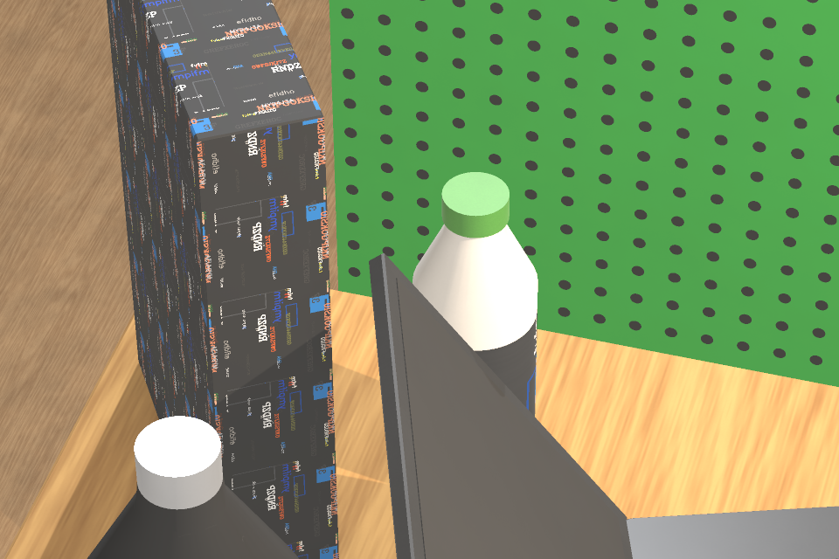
Depth estimate for the spot at pixel (613, 118), please. -> The estimated depth of the spot at pixel (613, 118) from the camera is 1.94 m.
Compare the depth of the spot at pixel (547, 535) and the spot at pixel (412, 261); which is closer to the camera? -> Of the spot at pixel (547, 535) and the spot at pixel (412, 261), the lower depth value goes to the spot at pixel (547, 535).
Between the spot at pixel (819, 539) and the spot at pixel (509, 51), which is at greater depth? -> Looking at the spot at pixel (819, 539) and the spot at pixel (509, 51), the one further back is the spot at pixel (509, 51).
What depth would a depth sensor at the camera report for the spot at pixel (712, 526)? -> The spot at pixel (712, 526) lies at roughly 1.52 m from the camera.
Looking at this photo, what's the depth of the spot at pixel (697, 555)? -> Seen from the camera, the spot at pixel (697, 555) lies at a depth of 1.51 m.
